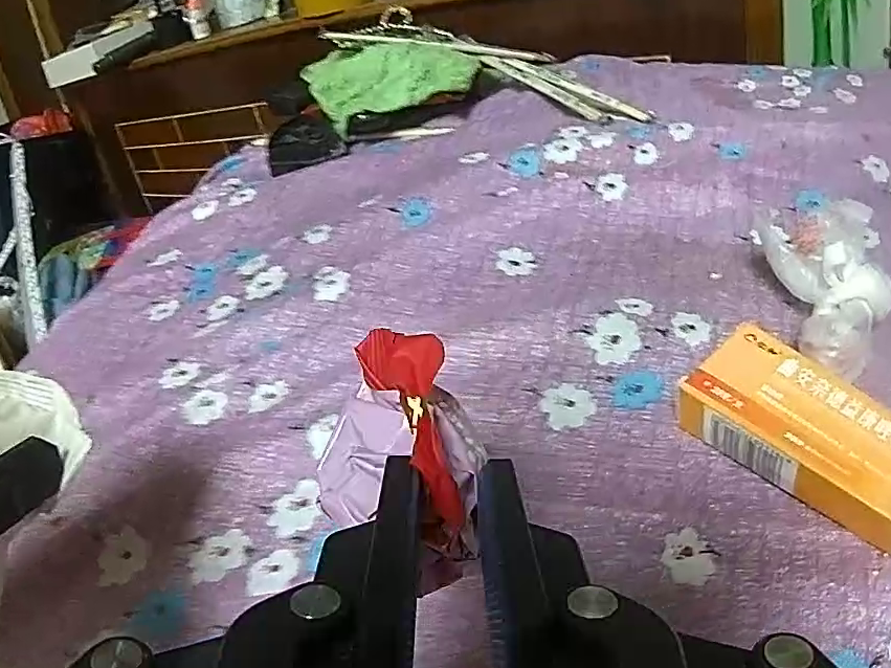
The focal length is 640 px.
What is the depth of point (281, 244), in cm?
41.3
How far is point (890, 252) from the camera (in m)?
0.291
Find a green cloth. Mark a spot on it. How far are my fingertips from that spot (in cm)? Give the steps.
Where the fingertips would meet: pixel (443, 486), depth ≈ 12.9 cm
Green cloth: pixel (377, 80), depth ≈ 53.1 cm
Ahead = object depth - fingertip depth = 53.1 - 12.9 = 40.2 cm
Right of the fingertips ≈ -5.4 cm
Down from the fingertips ≈ -23.5 cm
Total distance = √(ahead² + right² + down²) = √(40.2² + (-5.4)² + (-23.5)²) = 46.9 cm
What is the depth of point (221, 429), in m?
0.277
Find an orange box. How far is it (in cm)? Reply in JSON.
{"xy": [755, 401], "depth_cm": 20.6}
